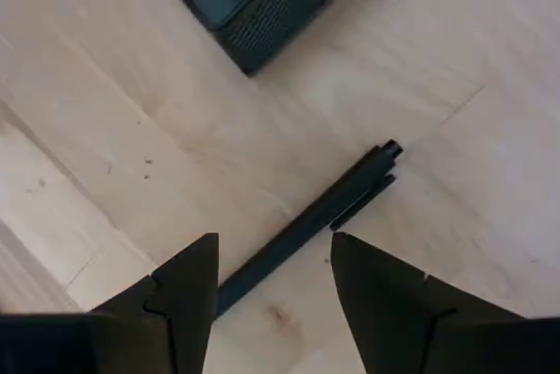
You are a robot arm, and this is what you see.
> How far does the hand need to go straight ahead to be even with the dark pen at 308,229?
About 2.2 centimeters
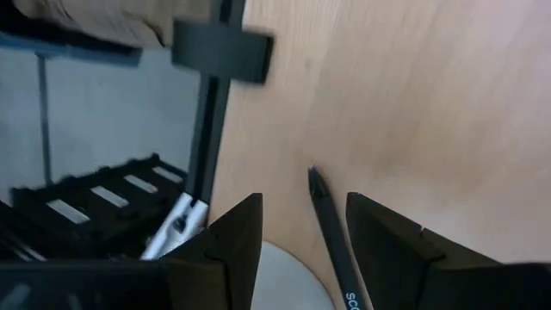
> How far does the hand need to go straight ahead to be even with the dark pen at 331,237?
About 1.5 centimeters
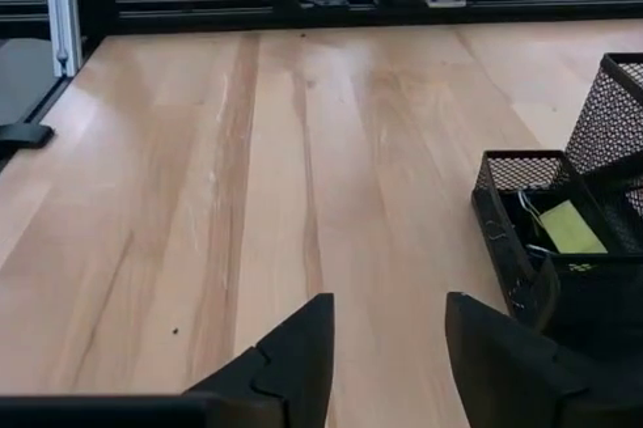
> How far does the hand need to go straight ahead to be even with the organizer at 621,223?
About 11.7 centimeters
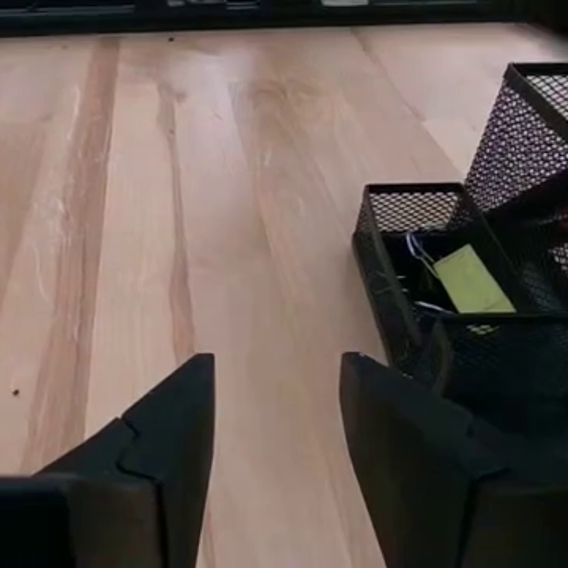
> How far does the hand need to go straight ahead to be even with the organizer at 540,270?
About 12.1 centimeters
